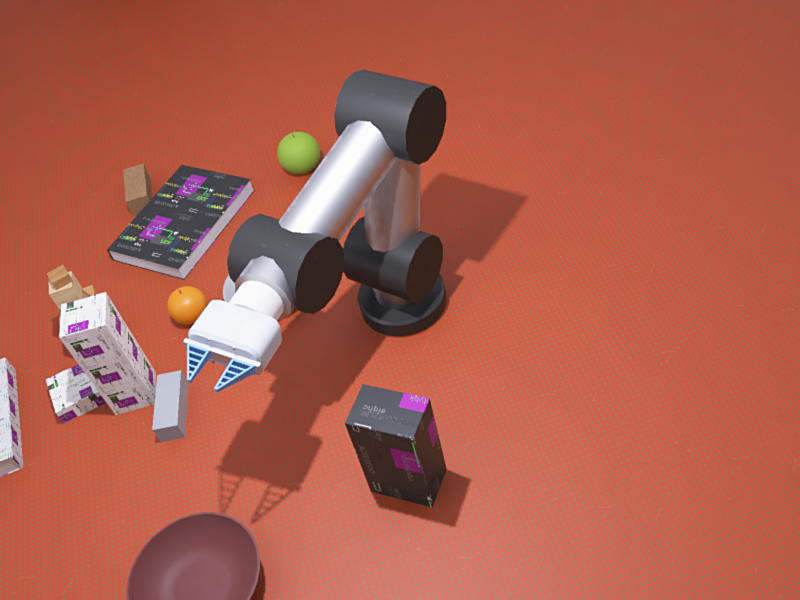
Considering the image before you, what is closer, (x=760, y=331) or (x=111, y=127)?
(x=760, y=331)

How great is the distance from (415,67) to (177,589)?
117.6 cm

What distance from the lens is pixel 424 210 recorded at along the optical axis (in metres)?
1.568

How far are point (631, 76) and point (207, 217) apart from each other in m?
0.868

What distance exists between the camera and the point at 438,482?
118.6cm

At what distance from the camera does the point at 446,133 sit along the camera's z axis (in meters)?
1.702

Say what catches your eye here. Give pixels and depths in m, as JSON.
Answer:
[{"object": "box", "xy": [108, 353], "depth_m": 1.272}]

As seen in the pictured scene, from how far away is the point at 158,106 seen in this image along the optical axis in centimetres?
192.9

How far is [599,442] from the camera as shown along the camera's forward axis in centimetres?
120.4

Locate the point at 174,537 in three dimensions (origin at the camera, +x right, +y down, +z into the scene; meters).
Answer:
(-0.306, 0.322, 1.186)

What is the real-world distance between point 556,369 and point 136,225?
83.0 cm

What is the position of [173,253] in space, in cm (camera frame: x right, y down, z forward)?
(-40.4, -8.3, 155.9)

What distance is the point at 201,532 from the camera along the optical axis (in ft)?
3.905

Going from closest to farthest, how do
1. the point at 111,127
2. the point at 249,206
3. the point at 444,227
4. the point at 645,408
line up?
the point at 645,408, the point at 444,227, the point at 249,206, the point at 111,127

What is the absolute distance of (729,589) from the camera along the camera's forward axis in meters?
1.045

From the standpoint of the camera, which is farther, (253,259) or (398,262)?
(398,262)

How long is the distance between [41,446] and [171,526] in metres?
0.314

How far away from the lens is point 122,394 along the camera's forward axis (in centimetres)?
134.3
